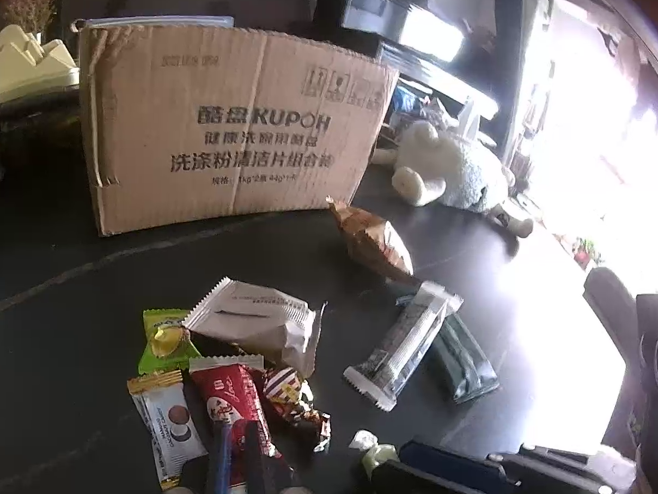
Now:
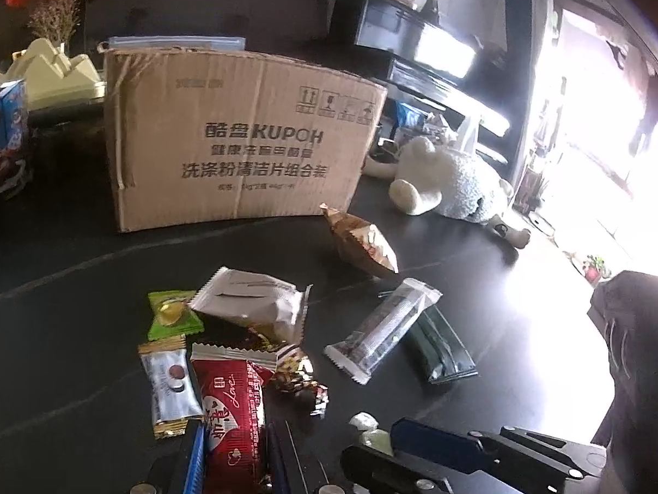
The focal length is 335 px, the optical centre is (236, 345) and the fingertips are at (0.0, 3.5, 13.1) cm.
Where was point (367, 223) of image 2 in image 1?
[381, 220]
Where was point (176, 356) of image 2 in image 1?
[175, 394]
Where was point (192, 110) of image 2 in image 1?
[181, 93]
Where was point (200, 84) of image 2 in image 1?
[192, 62]
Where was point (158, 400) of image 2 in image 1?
[161, 452]
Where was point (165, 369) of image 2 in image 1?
[165, 413]
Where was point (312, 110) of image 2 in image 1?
[319, 93]
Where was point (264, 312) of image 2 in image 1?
[272, 336]
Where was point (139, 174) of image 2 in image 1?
[120, 168]
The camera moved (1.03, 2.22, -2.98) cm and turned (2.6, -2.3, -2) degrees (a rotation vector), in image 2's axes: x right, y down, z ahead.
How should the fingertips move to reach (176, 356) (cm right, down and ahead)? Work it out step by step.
Match in image 1: (175, 394)
Lens distortion: small
With the camera's turn undone = (175, 394) rotated by (-2.6, 2.3, 2) degrees = (186, 407)
Disparity in y = 407 − 356 = 51 px
Pixels from centre = 407 − 345 = 62 px
Depth = (focal length × move down − pixels from centre × move ahead) ÷ disparity = (335 × 2.22 − 62 × (-2.98)) ÷ 51 = (743.7 − (-184.76)) ÷ 51 = 928.46 ÷ 51 = 18.2 cm
Right of the camera = (x − centre x) × depth ÷ focal length = (176 − 236) × 18.2 ÷ 335 = -3.3 cm
Down from the camera = (y − centre y) × depth ÷ focal length = (356 − 345) × 18.2 ÷ 335 = 0.6 cm
From the fingertips = (right, down, depth) − fingertips = (-3.3, 0.6, 18.2) − (0.0, 3.5, 13.1) = (-3.3, -2.9, 5.1) cm
Between the fingers? no
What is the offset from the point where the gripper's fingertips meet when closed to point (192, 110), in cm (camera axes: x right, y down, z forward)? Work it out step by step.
Match in image 1: (181, 93)
Lens distortion: too large to triangulate
Estimated depth ≈ 18.9 cm
Right of the camera ≈ -3.0 cm
Down from the camera ≈ -16.2 cm
From the fingertips = (right, down, depth) − fingertips = (-3.0, -16.2, 18.9) − (0.0, 3.5, 13.1) = (-3.0, -19.7, 5.8) cm
Between the fingers? no
